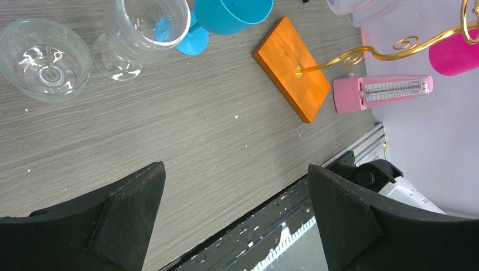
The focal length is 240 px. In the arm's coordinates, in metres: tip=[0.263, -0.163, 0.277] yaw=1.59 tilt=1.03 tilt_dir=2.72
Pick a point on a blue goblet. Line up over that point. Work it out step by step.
Blue goblet: at (222, 17)
Where the gripper would land: (135, 150)
Error right in the picture ≈ 0.057 m
Error up in the picture ≈ 0.154 m
Picture right, in the arm's axes = (cos(yaw), sin(yaw)) = (cos(1.59), sin(1.59)) = (-0.019, 1.000)
Picture up, in the arm's axes = (-sin(yaw), cos(yaw)) = (-1.000, -0.019)
Move = error right × picture right + error up × picture up = 0.057 × (-0.019, 1.000) + 0.154 × (-1.000, -0.019) = (-0.155, 0.054) m
Goal = tip + move = (0.263, -0.163) + (-0.155, 0.054) = (0.108, -0.109) m
Distance to move = √((-0.155)² + 0.054²) = 0.164 m
Lined up to begin with (within 0.02 m)? 0.164 ≥ 0.02, so no
